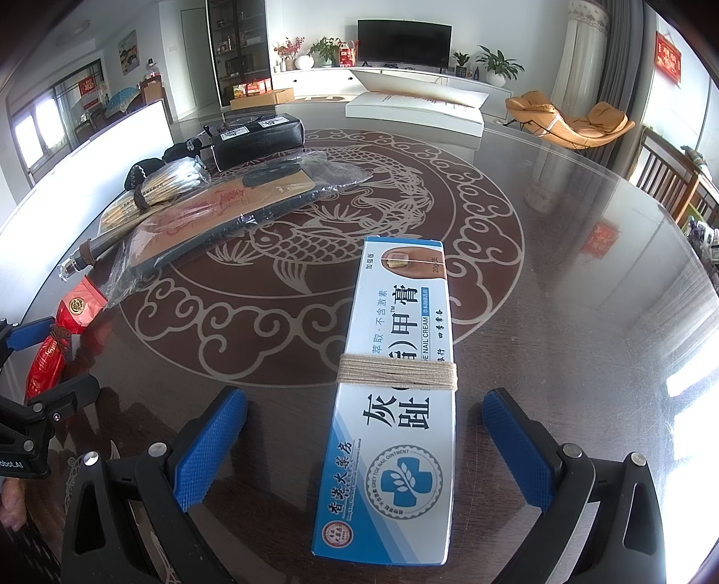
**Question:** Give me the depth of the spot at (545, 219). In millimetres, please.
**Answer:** It's 208 mm away.

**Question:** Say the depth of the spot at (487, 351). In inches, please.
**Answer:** Its depth is about 5.1 in.

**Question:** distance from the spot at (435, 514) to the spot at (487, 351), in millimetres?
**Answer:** Somewhere around 88 mm.

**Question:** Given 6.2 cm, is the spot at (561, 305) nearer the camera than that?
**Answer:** no

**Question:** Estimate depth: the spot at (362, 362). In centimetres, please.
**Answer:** The depth is 9.8 cm.

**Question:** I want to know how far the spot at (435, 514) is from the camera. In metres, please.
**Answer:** 0.061 m from the camera.

